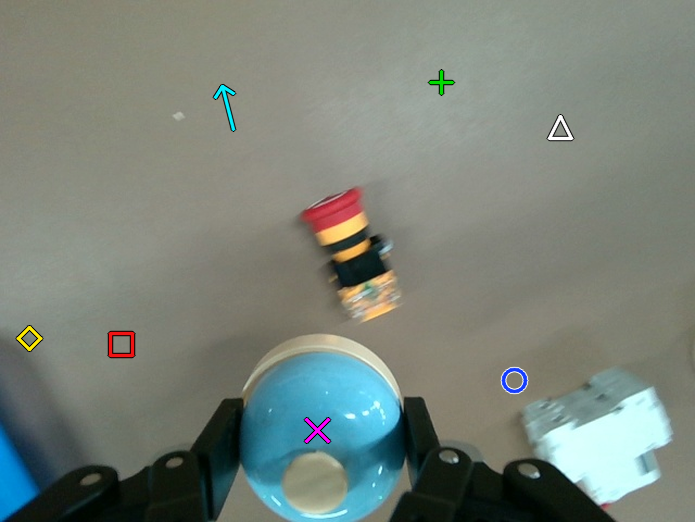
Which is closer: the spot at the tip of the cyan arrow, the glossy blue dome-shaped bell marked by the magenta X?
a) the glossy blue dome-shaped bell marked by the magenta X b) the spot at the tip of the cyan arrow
a
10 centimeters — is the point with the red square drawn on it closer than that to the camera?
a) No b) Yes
a
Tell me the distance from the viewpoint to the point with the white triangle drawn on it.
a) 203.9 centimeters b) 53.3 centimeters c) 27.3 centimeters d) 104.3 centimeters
c
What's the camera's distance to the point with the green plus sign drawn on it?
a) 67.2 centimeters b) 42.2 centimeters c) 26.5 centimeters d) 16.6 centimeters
c
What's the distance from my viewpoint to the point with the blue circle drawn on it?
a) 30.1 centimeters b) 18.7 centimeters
a
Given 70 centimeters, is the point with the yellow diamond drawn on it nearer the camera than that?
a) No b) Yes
b
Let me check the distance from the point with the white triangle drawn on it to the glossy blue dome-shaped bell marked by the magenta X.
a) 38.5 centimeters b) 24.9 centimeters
b
